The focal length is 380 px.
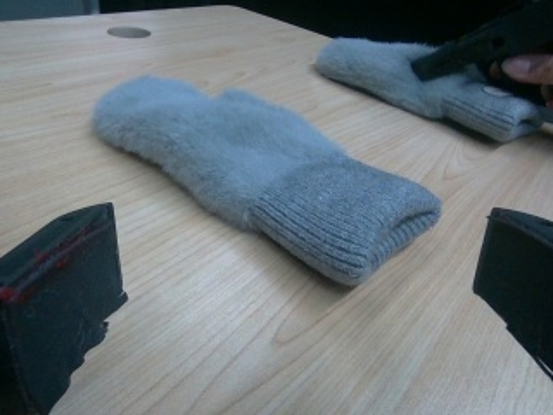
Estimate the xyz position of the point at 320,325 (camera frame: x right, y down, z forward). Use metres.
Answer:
(0.018, 0.050, 0.158)

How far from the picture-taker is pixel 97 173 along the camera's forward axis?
0.716ft

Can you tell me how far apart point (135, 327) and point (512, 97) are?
344 millimetres

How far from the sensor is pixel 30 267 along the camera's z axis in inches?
2.37

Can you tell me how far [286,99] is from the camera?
1.136 feet

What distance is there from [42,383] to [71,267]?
0.79 inches

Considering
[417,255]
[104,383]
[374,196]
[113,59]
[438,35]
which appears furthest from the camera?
[438,35]

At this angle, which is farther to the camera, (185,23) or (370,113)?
(185,23)

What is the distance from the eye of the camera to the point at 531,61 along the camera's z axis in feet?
1.010

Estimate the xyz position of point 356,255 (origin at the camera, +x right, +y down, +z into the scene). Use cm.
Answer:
(3.3, 2.0, 15.8)

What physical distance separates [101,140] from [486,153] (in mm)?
299

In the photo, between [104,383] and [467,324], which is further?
[467,324]

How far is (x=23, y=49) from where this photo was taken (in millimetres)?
358

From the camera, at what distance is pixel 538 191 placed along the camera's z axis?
276 millimetres

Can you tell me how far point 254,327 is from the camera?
15.2cm

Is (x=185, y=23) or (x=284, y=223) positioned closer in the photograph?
(x=284, y=223)

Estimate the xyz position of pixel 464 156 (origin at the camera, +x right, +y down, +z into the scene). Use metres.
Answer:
(0.150, -0.041, 0.305)

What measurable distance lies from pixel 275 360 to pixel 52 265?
0.100 metres

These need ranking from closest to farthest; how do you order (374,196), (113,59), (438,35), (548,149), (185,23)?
(374,196) → (548,149) → (113,59) → (185,23) → (438,35)

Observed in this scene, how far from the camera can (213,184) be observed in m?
0.200

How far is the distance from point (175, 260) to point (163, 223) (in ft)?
0.087

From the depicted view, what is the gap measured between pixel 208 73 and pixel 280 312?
28.7cm

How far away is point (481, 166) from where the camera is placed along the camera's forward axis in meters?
0.295
